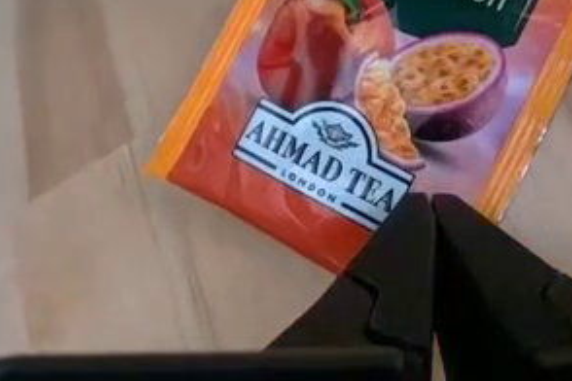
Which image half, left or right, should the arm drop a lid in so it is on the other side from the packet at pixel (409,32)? left
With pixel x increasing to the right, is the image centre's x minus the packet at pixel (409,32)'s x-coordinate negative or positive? negative
